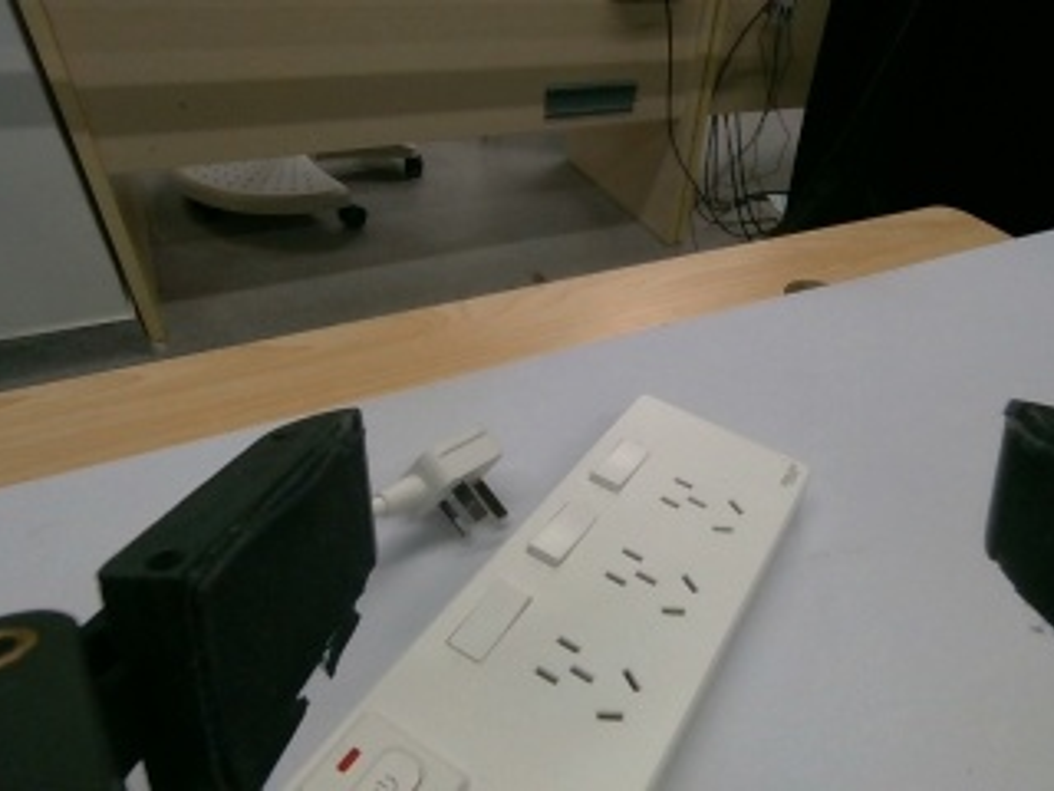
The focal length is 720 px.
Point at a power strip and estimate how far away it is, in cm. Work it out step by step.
Position in the image: (535, 697)
Endpoints: (485, 568), (674, 738)
Span in pixels = sqrt((674 - 485)**2 + (738 - 568)**2) = 254 px
Actual span ~ 8.4 cm
Depth = focal length * actual span / span in pixels = 720 * 8.4 / 254 = 23.8 cm
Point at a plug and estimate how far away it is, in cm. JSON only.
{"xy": [443, 486], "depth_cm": 27.2}
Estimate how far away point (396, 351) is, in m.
0.418
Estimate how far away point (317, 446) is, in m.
0.082
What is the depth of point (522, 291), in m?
0.480
